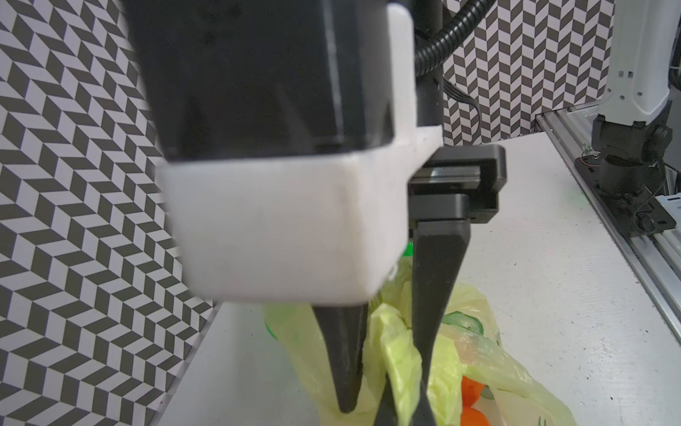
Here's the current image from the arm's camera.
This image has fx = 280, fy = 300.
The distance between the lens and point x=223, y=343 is 523 millimetres.
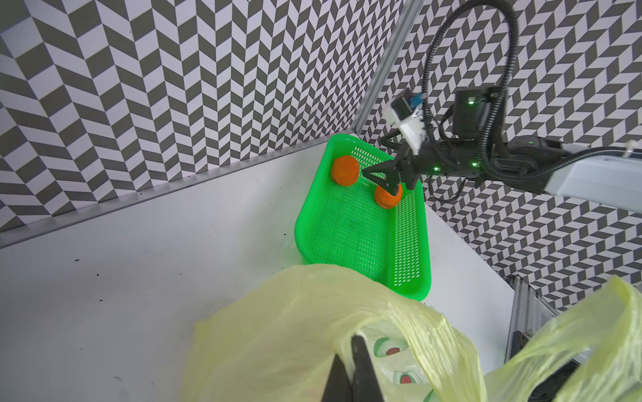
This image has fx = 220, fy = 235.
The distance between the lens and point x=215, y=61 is 336 millimetres.
